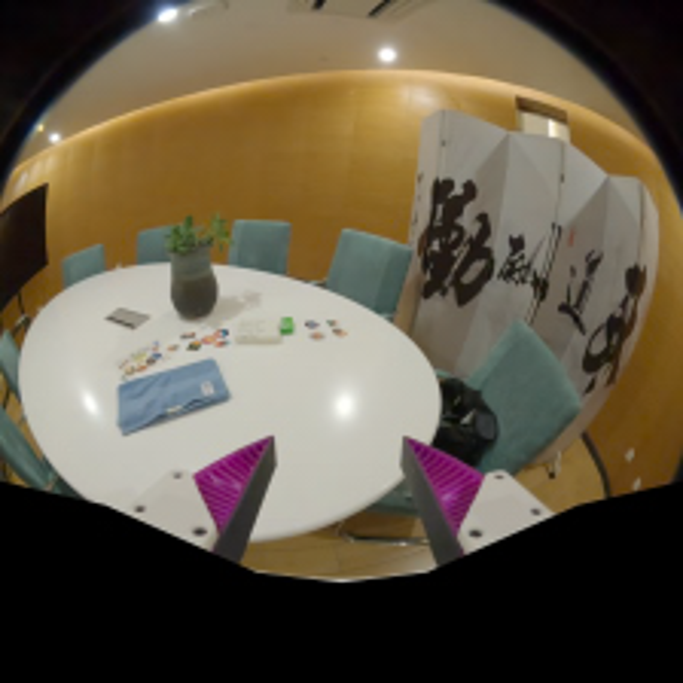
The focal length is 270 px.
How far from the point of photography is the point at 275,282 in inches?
51.73

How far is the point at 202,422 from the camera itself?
562 millimetres

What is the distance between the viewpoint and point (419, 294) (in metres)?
1.624

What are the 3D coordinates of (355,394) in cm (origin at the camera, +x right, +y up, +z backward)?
(3.6, -14.6, -70.8)

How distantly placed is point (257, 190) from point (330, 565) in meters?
3.434

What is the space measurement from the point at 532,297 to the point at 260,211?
9.441 feet

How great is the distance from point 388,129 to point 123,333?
280.3cm

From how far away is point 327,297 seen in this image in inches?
47.61

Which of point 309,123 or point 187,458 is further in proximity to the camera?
point 309,123

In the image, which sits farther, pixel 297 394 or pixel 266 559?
pixel 266 559

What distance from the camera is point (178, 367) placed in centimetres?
67.8

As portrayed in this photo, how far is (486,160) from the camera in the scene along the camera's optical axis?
1.078 metres

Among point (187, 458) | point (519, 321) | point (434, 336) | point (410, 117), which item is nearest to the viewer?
point (187, 458)

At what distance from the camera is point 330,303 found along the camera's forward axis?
1.154 metres

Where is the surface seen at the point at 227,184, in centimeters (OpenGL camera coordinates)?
(-136.6, 185.8, -256.1)

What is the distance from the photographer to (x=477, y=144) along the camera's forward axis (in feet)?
3.379

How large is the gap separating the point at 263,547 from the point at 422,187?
7.291ft

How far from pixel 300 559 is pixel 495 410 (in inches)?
42.68

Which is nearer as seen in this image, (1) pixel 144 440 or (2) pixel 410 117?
(1) pixel 144 440

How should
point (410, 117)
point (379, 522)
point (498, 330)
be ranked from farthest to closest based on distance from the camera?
point (410, 117)
point (498, 330)
point (379, 522)

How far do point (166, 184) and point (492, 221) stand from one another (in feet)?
11.449

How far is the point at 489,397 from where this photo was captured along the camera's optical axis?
87.5 centimetres

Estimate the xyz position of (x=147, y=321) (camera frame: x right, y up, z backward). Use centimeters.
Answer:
(-81.0, 7.9, -89.4)
